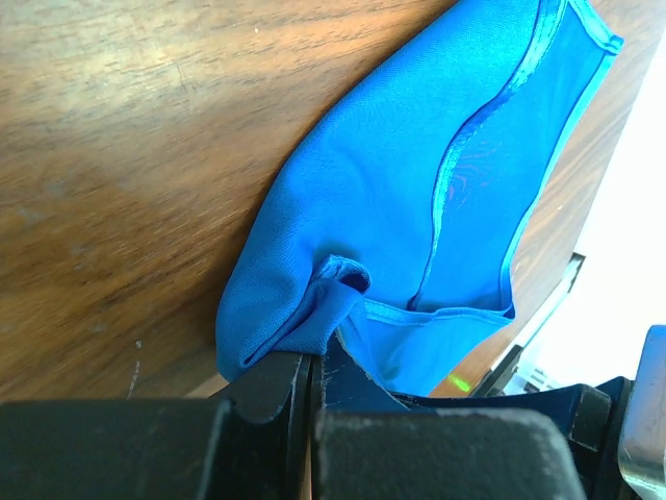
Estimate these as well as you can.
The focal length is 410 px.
> Depth reading at the surface at <380, 370> in m? Answer in JSON.
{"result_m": 0.223}
> Of the two, the surface at <312, 189> and the surface at <87, 253>, which one is farther back? Answer in JSON.
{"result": "surface at <312, 189>"}
> Determine whether the surface at <587, 273> is positioned farther from the camera than the surface at <69, 317>. Answer in JSON.
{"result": true}
